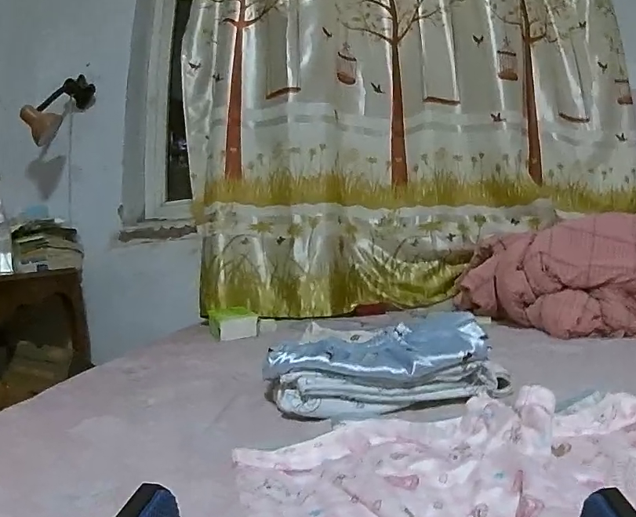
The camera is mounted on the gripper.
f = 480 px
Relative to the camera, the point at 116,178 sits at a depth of 153.4 centimetres.
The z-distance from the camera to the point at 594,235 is 108.4 centimetres.
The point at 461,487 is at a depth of 32.8 centimetres.
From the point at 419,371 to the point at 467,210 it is 91.2 centimetres.
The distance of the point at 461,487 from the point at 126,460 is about 32.7 centimetres.
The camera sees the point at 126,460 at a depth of 43.1 centimetres.
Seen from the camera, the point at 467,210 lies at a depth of 136.8 centimetres.
